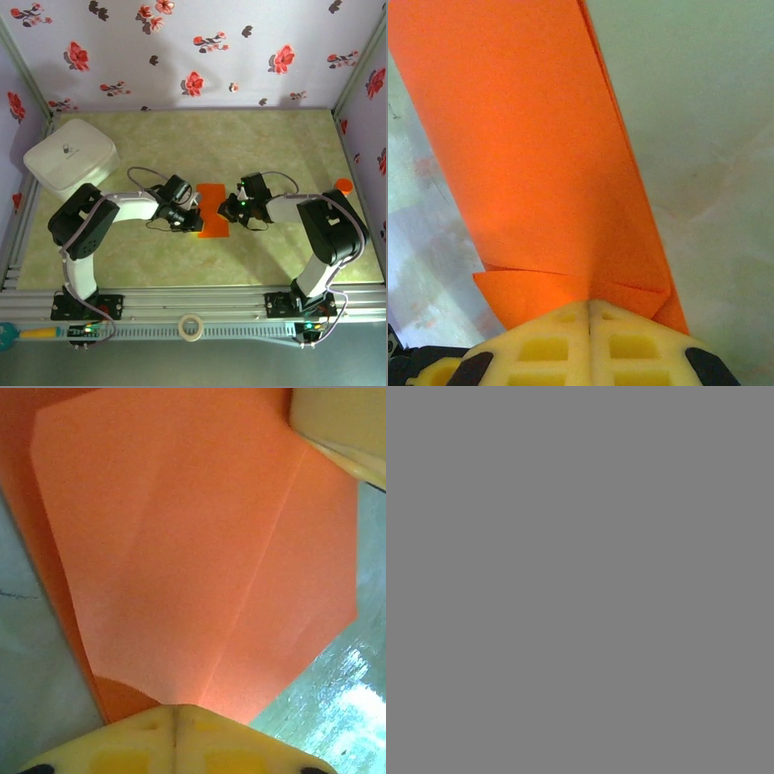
2 centimetres forward along the gripper axis — would that still leave it short of the paper at 190,537?
no
Report the horizontal and vertical correction that brings the gripper in line with the paper at 190,537. In cm, please. Number only. Count right and up as positive.
[0.3, 3.9]
